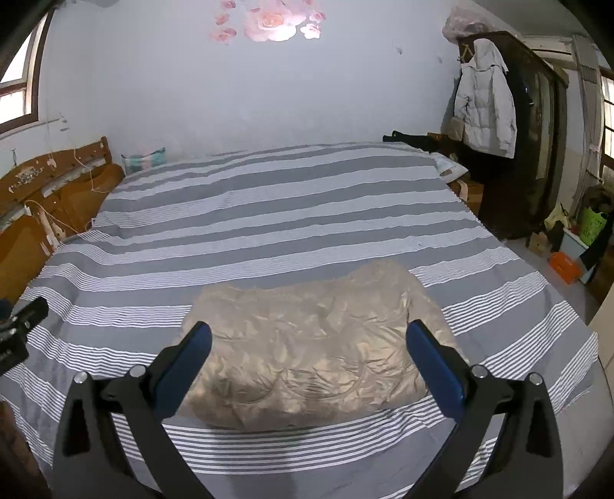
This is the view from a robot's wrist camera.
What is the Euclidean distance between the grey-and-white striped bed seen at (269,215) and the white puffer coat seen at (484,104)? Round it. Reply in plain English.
About 160 cm apart.
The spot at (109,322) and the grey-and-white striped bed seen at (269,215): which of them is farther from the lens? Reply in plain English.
The grey-and-white striped bed seen at (269,215), it's more distant.
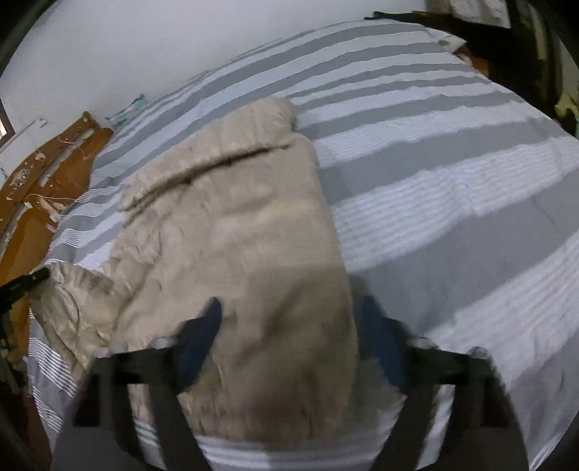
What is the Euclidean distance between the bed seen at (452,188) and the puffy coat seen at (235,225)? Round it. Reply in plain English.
About 26 cm apart.
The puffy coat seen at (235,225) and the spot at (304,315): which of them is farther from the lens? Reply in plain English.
The puffy coat seen at (235,225), it's more distant.
